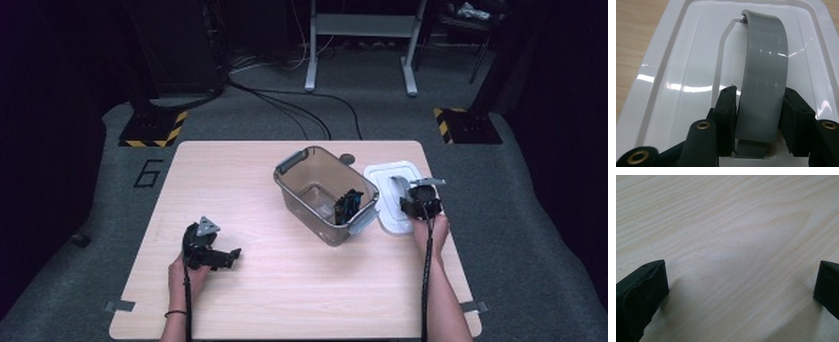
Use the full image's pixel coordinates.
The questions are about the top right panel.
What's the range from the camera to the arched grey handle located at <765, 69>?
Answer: 3.2 in
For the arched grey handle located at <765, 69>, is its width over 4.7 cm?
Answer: no
